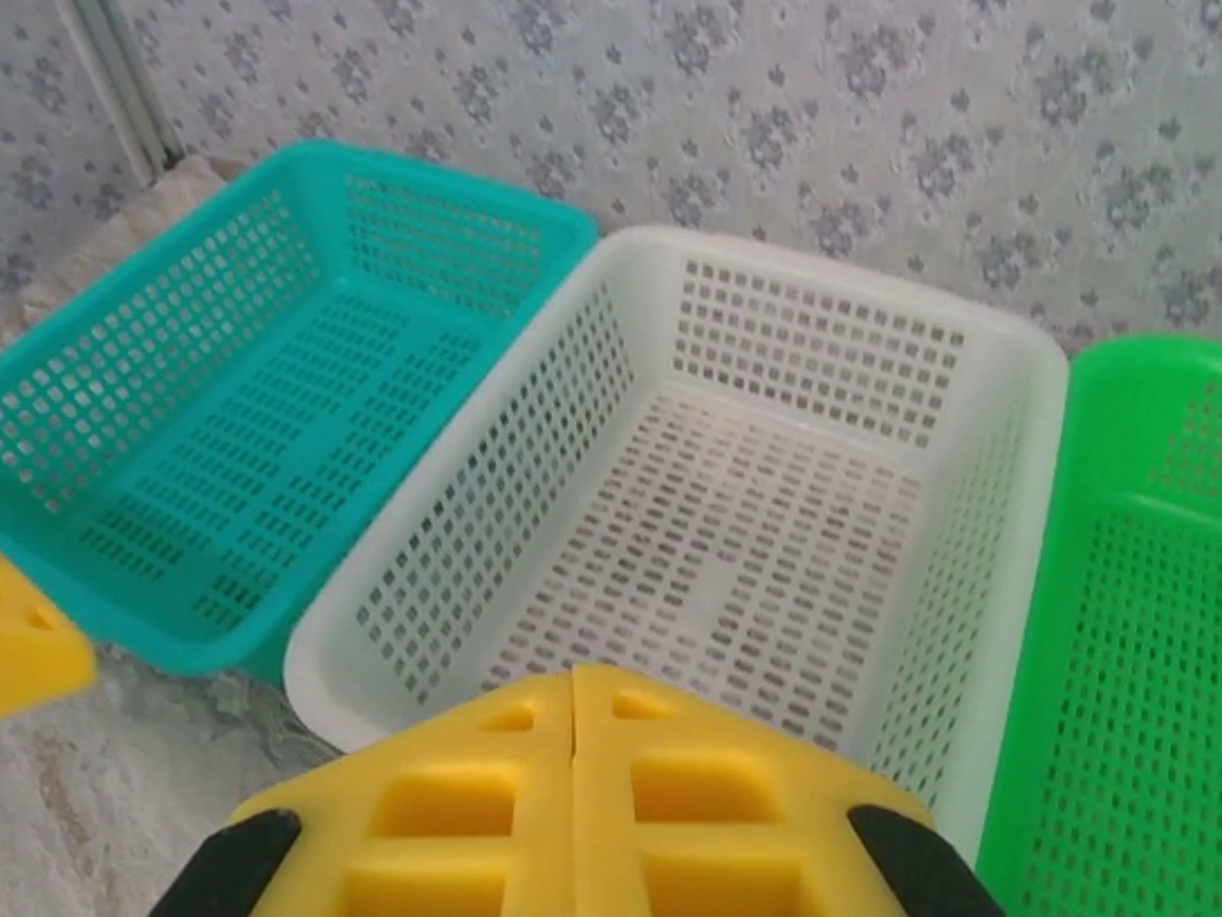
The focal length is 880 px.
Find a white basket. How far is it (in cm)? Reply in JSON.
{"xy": [750, 469], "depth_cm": 52.7}
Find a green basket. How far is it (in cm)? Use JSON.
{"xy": [1133, 794], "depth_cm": 38.8}
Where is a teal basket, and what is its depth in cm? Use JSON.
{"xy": [187, 445], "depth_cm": 57.4}
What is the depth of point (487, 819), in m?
0.073
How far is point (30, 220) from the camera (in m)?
0.779
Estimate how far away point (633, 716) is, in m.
0.081
